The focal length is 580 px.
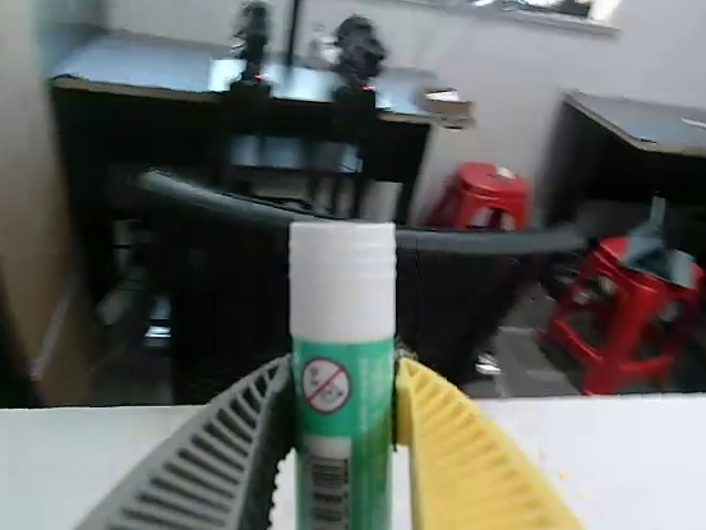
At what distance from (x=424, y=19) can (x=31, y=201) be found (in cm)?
142.5

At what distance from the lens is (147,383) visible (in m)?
1.48

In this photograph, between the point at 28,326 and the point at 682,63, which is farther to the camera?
the point at 682,63

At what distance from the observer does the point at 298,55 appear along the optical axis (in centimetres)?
148.4

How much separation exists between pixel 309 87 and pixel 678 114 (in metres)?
1.52

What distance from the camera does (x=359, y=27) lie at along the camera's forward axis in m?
1.19

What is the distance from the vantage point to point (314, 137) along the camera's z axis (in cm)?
136.0

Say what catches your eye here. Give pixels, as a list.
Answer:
- glue stick (342, 280)

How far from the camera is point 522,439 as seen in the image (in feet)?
1.92

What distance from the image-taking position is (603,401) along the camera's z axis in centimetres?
65.2

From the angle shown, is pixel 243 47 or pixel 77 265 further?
pixel 77 265

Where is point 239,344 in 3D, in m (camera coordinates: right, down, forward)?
(-0.147, 0.103, 0.749)

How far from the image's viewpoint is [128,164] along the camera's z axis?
1.58m

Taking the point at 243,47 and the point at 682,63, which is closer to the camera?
the point at 243,47

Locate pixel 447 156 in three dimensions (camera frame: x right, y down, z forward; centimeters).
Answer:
(36.4, -41.8, 221.3)

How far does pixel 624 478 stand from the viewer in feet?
1.84

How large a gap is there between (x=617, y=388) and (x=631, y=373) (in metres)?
0.06

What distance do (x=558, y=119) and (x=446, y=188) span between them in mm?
544
